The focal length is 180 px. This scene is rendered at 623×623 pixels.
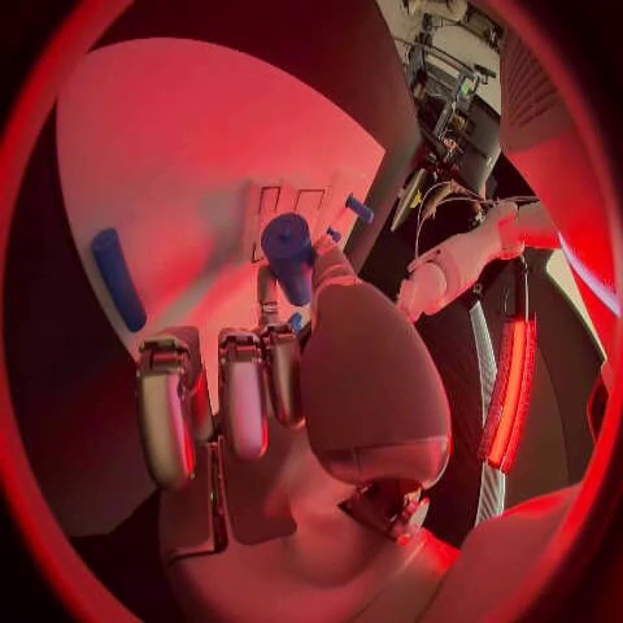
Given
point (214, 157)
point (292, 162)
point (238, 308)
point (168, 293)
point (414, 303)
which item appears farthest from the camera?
point (414, 303)

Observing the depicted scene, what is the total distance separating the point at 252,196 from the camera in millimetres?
117

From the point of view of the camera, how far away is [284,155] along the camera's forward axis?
0.116m

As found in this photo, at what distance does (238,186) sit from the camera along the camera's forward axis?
4.05 inches

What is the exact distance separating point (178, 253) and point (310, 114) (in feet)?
0.426

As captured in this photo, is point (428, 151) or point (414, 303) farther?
point (428, 151)

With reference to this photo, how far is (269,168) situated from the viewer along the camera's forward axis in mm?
113

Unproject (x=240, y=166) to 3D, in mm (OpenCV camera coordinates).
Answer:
(-44, -75, 96)

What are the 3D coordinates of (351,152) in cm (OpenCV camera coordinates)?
(5.3, -15.5, 18.0)

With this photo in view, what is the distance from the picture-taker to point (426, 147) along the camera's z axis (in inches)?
17.03

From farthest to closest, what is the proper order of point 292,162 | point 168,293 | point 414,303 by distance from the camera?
point 414,303, point 292,162, point 168,293

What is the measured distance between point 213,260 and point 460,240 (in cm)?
50.9

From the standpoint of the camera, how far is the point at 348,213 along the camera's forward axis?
0.278 metres

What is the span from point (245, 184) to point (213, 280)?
2.62 inches

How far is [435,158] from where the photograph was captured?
1.473 ft

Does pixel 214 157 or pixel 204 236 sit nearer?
pixel 214 157

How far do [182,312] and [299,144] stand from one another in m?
0.144

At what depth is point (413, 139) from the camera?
0.342 meters

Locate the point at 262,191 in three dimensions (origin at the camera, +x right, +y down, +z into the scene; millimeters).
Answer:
(-31, -65, 108)

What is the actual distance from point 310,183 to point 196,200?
0.373ft

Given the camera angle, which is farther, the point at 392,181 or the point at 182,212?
the point at 392,181

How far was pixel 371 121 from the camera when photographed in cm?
17.1

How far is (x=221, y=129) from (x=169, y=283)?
0.085 metres
